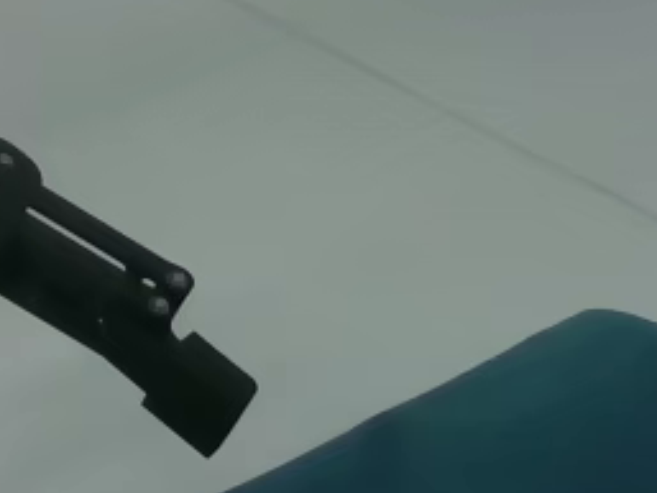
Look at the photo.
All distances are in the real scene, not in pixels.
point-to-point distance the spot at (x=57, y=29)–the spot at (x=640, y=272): 342 mm
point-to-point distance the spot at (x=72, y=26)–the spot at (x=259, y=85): 119 mm
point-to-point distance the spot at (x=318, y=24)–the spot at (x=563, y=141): 167 mm
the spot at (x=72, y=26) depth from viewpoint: 753 mm
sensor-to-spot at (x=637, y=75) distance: 667 mm
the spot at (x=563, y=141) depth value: 619 mm
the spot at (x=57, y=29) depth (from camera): 751 mm
